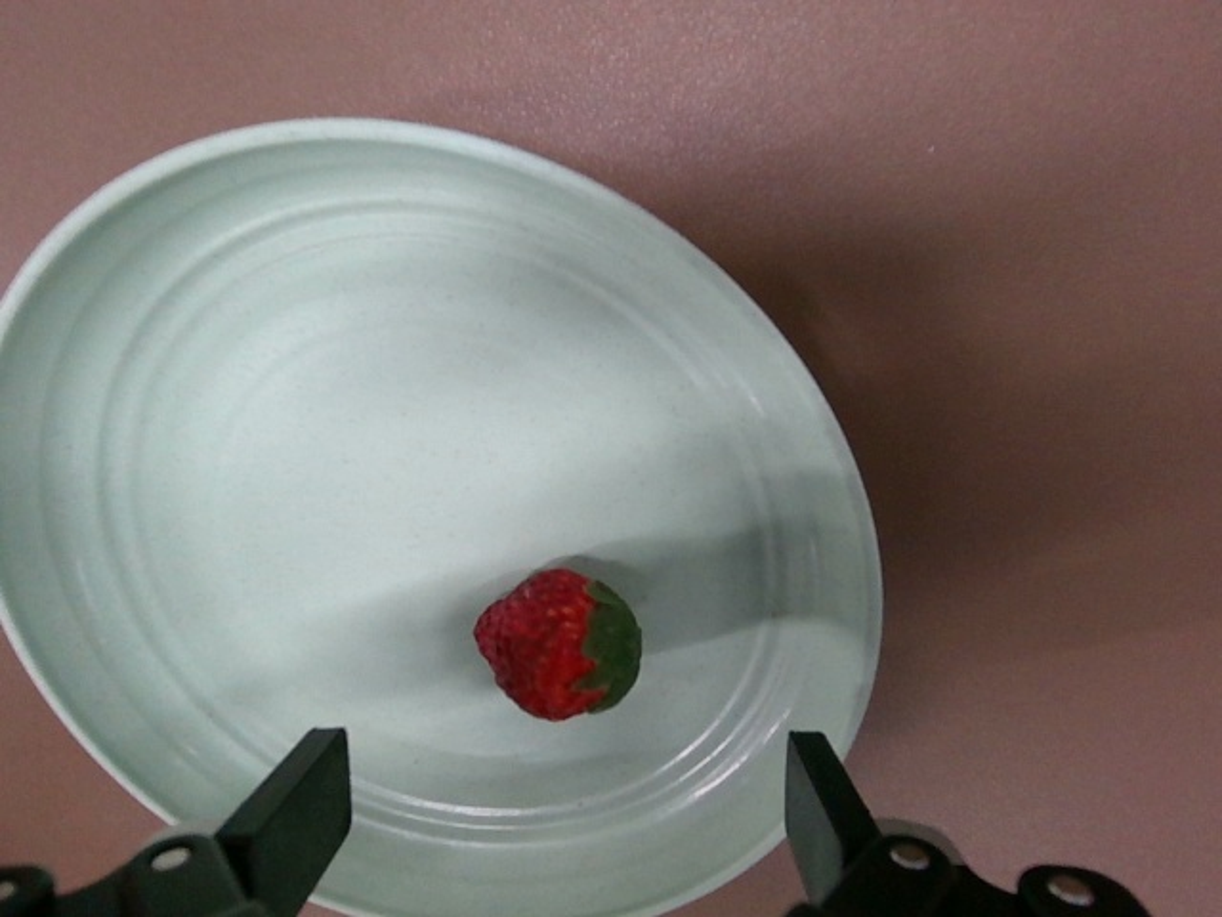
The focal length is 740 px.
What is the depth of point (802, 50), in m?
0.133
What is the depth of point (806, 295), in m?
0.149
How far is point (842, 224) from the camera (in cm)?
14.3
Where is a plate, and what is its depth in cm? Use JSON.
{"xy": [340, 377], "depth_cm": 16.3}
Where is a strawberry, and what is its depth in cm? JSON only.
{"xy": [558, 640], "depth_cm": 15.2}
